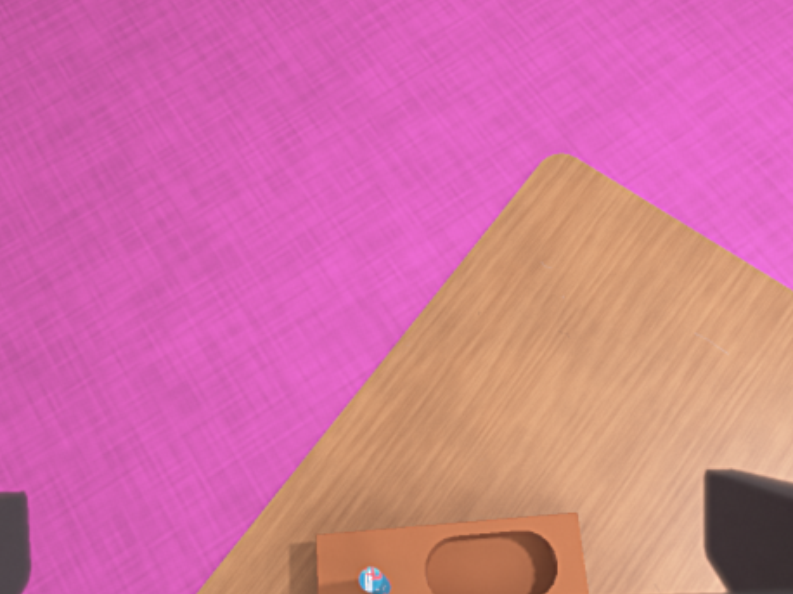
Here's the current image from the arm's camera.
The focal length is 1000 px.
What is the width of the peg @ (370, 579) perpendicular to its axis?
1.0cm
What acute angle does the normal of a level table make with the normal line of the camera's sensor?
21°
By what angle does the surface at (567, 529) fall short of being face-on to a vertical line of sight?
0°
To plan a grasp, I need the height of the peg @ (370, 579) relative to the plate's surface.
4.2cm
